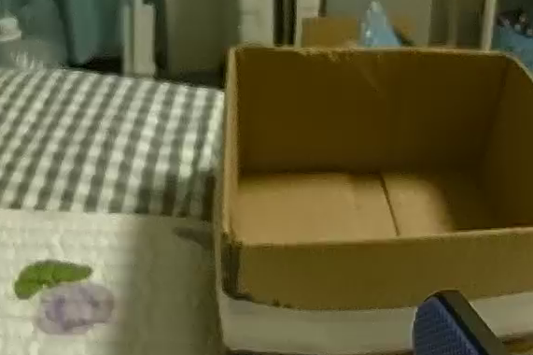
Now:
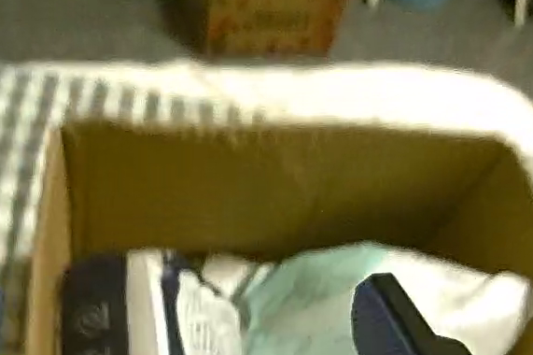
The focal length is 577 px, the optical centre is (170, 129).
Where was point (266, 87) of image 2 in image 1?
hidden
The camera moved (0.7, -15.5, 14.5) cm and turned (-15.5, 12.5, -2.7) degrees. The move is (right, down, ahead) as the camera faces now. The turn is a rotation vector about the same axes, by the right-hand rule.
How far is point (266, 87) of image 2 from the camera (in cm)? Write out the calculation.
In image 1: hidden, so can't triangulate
Depth ≈ 48.4 cm
